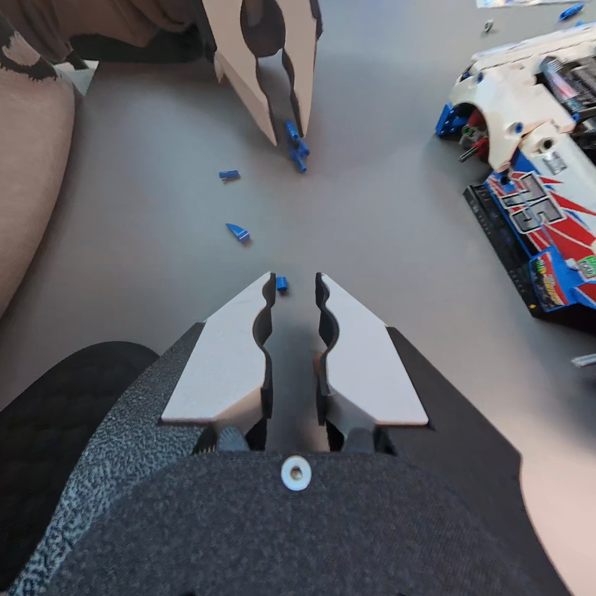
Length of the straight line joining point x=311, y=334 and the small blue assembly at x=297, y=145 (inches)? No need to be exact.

6

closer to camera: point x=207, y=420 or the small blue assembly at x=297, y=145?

point x=207, y=420

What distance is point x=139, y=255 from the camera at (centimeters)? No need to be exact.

19

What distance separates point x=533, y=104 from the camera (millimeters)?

144

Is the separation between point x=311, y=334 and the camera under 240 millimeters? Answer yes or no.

Yes.

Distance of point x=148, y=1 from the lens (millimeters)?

237

